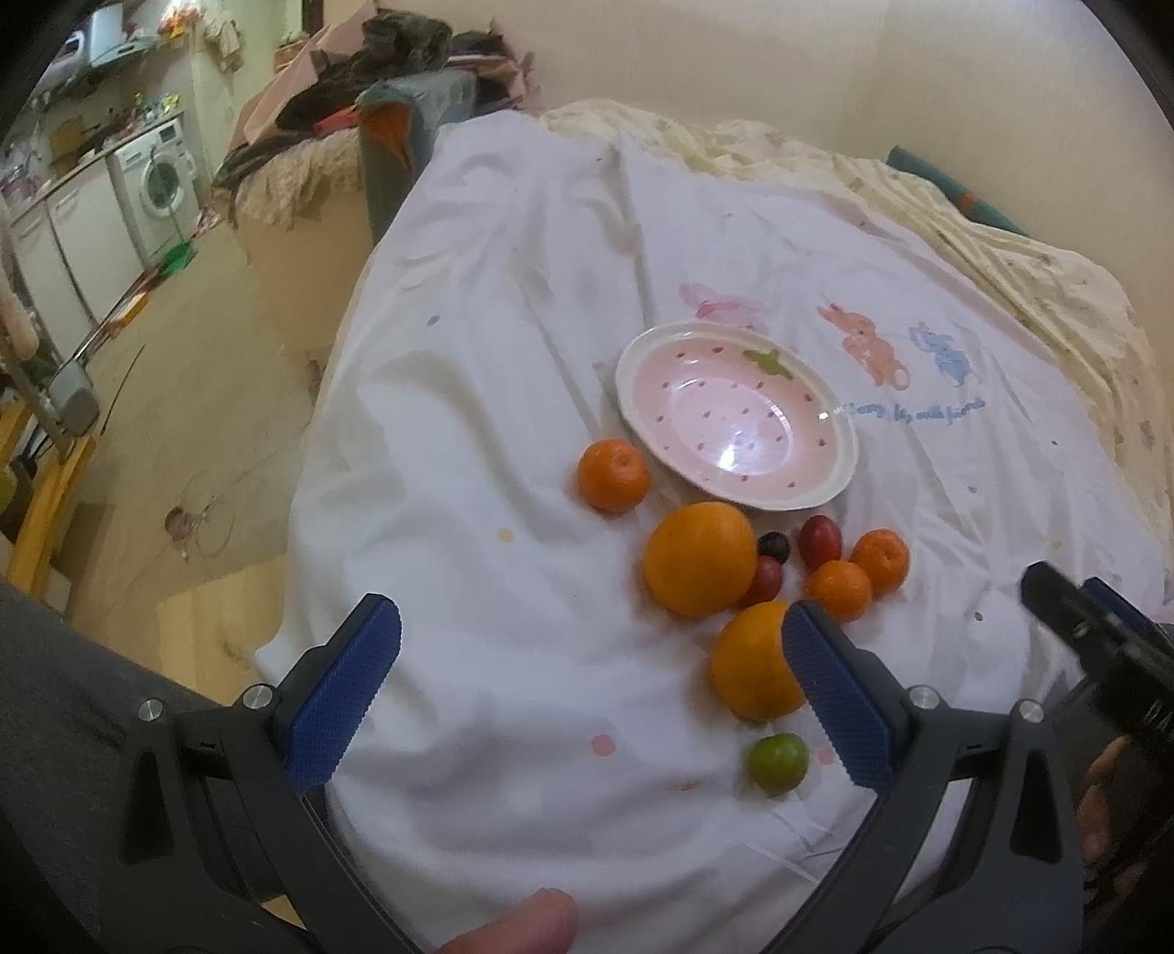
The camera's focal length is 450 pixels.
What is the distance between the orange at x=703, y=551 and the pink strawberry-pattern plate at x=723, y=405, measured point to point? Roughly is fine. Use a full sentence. A string stretched from the orange at x=703, y=551 to the pink strawberry-pattern plate at x=723, y=405 would measure 0.17m.
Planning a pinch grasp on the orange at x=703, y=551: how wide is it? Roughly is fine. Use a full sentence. The width of the orange at x=703, y=551 is 0.06m.
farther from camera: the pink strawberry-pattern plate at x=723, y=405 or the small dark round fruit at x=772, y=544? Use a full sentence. Measured from the camera, the farther of the pink strawberry-pattern plate at x=723, y=405 and the small dark round fruit at x=772, y=544 is the pink strawberry-pattern plate.
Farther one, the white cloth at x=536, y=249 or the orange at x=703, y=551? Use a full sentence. Measured from the camera, the farther of the white cloth at x=536, y=249 and the orange at x=703, y=551 is the white cloth.
